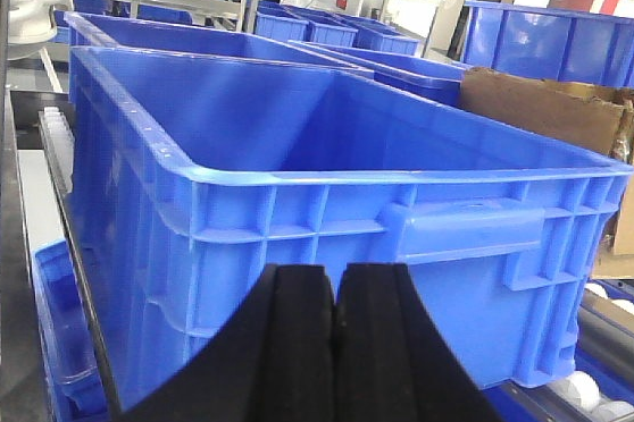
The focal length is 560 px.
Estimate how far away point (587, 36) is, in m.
1.030
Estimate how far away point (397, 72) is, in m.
0.928
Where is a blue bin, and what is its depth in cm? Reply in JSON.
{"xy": [316, 121], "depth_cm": 72.1}
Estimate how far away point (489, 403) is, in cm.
7.5
